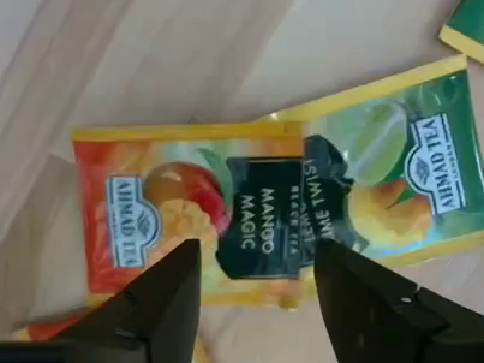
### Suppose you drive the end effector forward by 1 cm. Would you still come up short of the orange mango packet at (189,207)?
Yep.

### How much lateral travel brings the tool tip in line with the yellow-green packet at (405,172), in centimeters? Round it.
5 cm right.

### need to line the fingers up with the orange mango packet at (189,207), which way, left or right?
Left.

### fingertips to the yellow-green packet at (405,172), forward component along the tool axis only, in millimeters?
About 28 mm.

